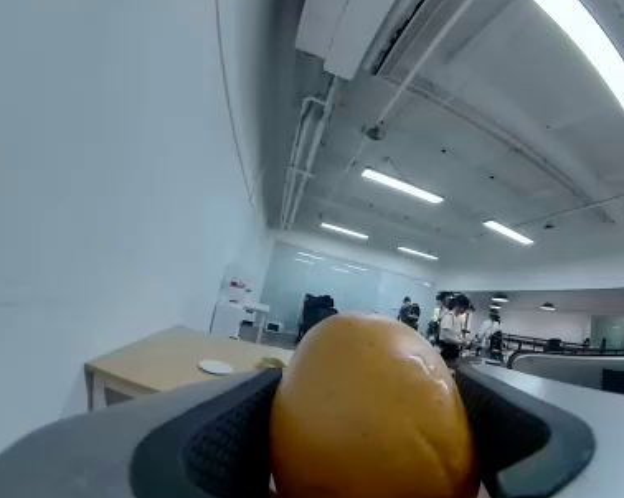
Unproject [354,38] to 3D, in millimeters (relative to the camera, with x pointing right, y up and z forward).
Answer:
(214, 1360, 1308)

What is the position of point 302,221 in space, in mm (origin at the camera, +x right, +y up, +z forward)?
(-220, 636, 5843)

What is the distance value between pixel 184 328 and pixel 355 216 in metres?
4.767

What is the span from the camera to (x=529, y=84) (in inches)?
58.48

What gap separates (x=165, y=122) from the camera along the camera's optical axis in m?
0.839

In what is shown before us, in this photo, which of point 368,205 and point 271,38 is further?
point 368,205

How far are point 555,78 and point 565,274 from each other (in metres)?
4.086

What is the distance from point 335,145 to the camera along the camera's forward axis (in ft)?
12.630

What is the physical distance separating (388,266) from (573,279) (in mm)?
4021

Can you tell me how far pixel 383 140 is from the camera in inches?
130.34

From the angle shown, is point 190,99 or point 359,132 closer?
point 190,99

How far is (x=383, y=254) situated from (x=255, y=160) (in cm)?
396.4

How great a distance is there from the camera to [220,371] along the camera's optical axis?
1008 millimetres

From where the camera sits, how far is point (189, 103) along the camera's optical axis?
3.065 ft

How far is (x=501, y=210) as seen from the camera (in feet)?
12.821

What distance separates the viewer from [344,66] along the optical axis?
1.558 m

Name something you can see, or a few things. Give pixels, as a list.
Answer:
- orange-coloured fruit (370, 444)

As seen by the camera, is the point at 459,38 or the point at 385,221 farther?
the point at 385,221
